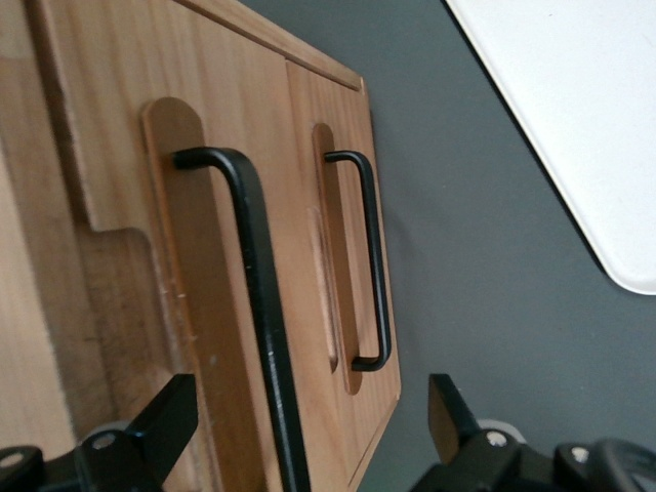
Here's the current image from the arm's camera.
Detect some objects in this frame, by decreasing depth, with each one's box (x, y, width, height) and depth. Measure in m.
white tray: [447, 0, 209, 295]; 0.327 m
wooden cabinet: [0, 0, 400, 491]; 0.140 m

